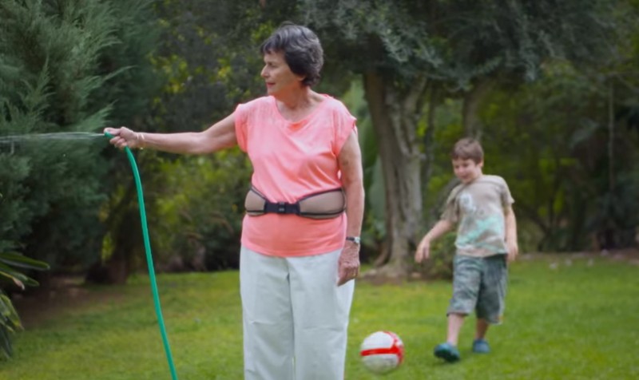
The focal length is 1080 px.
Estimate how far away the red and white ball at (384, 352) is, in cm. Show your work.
Opposite edges: (359, 352), (404, 352)
Real size ≈ 23.4 cm
Apparent size = 404 - 359 = 45 px
Depth = focal length × real size / apparent size = 1080 × 23.4 / 45 = 561.6 cm
